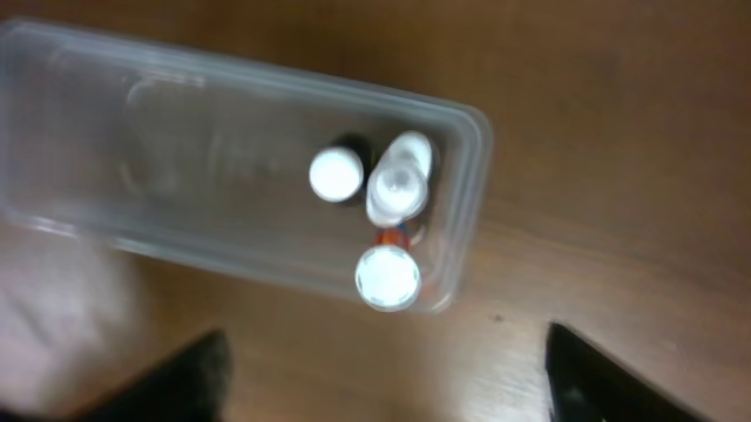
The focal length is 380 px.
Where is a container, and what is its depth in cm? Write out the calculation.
Pixel: (162, 138)
Edge pixels: (209, 268), (251, 62)
Span in pixels = sqrt((251 - 209)^2 + (268 - 62)^2) = 210 px
Real span ≈ 19.3 cm
Distance from the camera = focal length * real span / span in pixels = 380 * 19.3 / 210 = 34.9 cm
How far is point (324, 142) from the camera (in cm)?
33.4
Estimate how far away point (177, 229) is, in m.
0.357
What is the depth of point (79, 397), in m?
0.395
